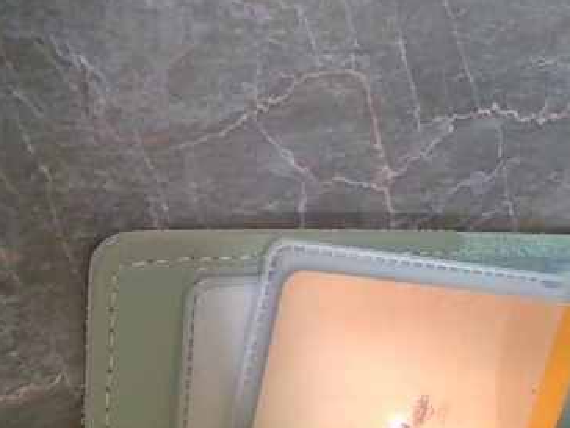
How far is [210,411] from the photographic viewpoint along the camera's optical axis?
87 mm

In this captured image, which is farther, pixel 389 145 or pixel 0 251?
pixel 389 145

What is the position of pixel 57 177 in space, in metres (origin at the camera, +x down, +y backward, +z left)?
(-0.004, -0.074, 0.028)

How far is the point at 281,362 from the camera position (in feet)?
0.291

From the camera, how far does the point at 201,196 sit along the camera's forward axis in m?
0.083

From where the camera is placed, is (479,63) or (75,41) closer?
(75,41)

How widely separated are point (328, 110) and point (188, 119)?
2.0 centimetres

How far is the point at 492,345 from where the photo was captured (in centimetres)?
10.3

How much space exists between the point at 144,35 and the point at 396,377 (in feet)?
0.203

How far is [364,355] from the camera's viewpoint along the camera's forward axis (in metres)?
0.093

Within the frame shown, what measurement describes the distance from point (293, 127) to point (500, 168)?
3.9 cm

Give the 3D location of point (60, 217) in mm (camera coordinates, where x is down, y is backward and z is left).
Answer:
(0, -75, 28)

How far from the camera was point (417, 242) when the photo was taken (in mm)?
99

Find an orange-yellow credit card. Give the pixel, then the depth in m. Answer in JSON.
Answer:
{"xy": [409, 403], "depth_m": 0.098}

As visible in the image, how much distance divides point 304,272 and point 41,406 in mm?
41

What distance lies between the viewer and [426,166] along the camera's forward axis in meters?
0.098

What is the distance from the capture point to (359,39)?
8.8 cm
